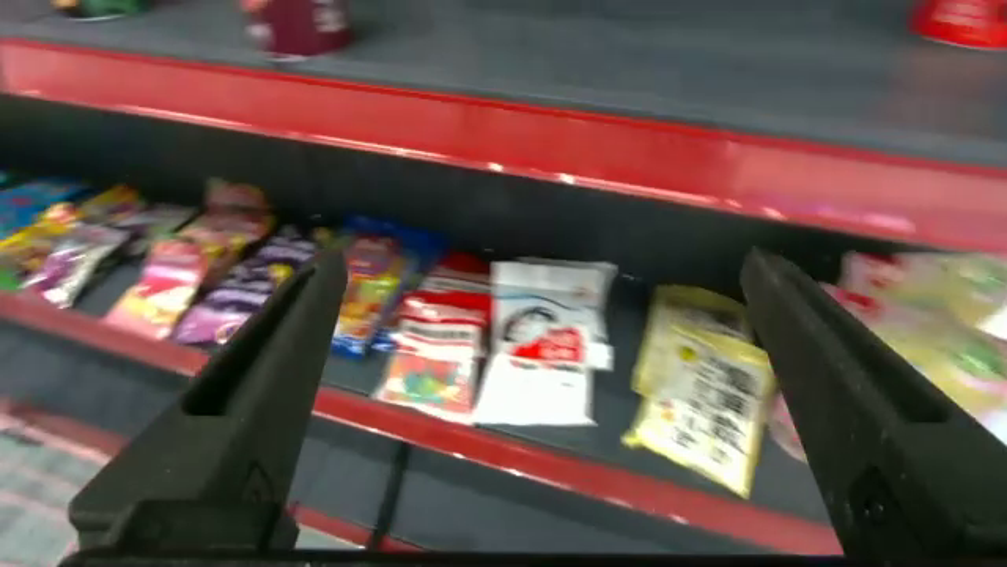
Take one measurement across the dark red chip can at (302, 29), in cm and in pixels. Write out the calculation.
Real span: about 6.3 cm
Opposite edges: (249, 29), (350, 29)
Span in pixels = 350 - 249 = 101 px
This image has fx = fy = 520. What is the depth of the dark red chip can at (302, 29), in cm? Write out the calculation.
Distance from the camera = focal length * real span / span in pixels = 520 * 6.3 / 101 = 32.4 cm
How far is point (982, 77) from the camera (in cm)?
31.7
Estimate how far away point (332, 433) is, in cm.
106.7
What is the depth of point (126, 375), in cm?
117.3
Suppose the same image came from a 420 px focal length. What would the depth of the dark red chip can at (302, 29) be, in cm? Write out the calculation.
Distance from the camera = focal length * real span / span in pixels = 420 * 6.3 / 101 = 26.2 cm
